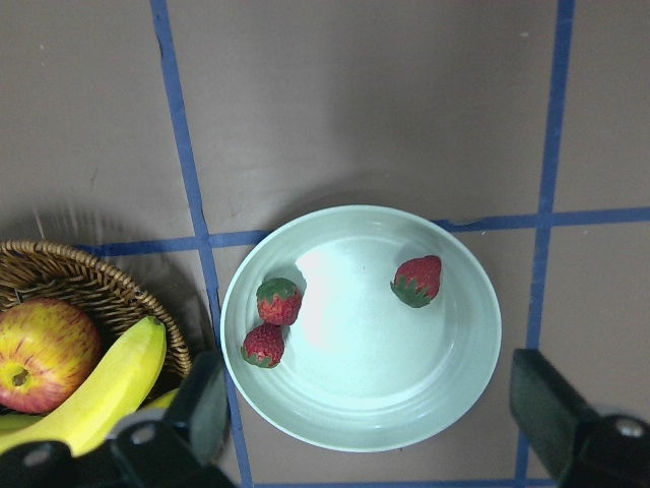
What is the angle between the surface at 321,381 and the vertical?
86°.
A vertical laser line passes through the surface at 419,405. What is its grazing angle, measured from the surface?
66°.
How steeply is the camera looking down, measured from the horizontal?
68°.
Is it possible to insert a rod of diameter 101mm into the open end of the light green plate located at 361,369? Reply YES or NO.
YES.
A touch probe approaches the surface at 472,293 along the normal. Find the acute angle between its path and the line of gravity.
27°.
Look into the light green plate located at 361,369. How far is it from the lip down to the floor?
20mm.
